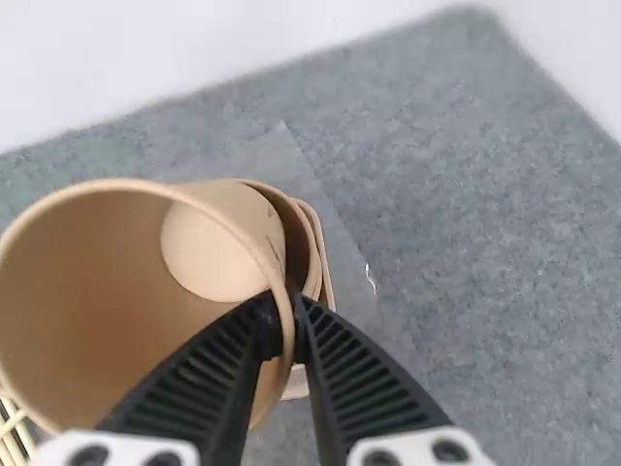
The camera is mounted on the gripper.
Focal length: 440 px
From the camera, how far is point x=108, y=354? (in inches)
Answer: roughly 6.1 in
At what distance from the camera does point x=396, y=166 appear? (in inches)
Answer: roughly 17.4 in
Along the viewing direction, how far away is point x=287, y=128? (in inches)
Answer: roughly 18.4 in
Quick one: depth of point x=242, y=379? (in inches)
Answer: roughly 3.9 in
